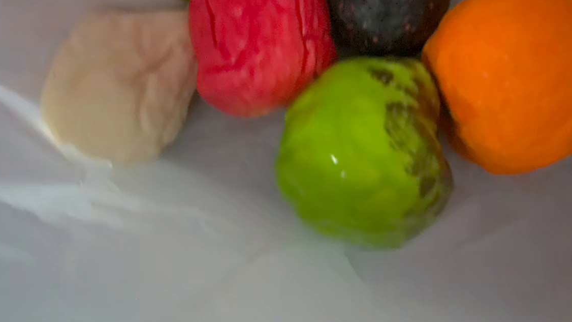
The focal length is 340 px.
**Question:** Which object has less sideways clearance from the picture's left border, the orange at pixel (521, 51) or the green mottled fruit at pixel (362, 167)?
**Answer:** the green mottled fruit

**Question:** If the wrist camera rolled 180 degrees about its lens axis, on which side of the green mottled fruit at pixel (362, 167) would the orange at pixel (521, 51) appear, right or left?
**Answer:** left

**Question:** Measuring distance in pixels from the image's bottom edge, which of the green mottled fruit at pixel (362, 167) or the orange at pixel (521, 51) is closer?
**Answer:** the green mottled fruit

